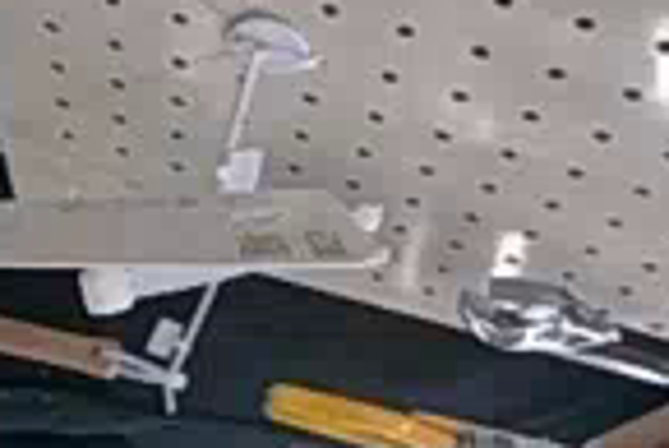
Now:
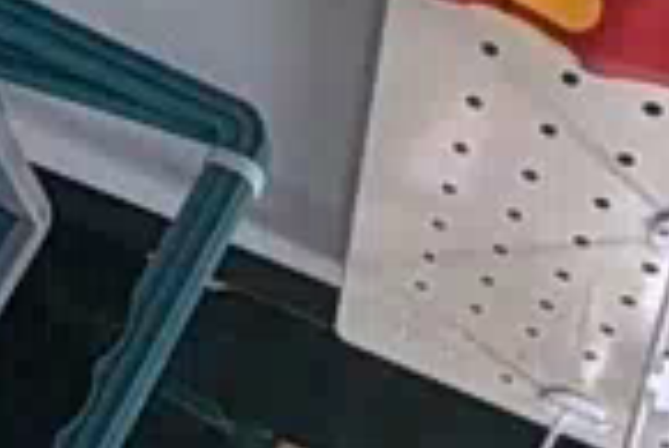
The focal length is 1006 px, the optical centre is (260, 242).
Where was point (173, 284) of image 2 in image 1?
out of view
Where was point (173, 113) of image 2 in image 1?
out of view
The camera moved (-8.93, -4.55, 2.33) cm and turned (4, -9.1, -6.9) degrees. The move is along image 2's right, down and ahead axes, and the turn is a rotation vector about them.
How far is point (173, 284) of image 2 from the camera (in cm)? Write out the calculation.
Same point in image 1: out of view, so can't triangulate
Depth ≈ 24.4 cm
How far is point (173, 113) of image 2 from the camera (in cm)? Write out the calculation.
Same point in image 1: out of view, so can't triangulate
Depth ≈ 27.1 cm
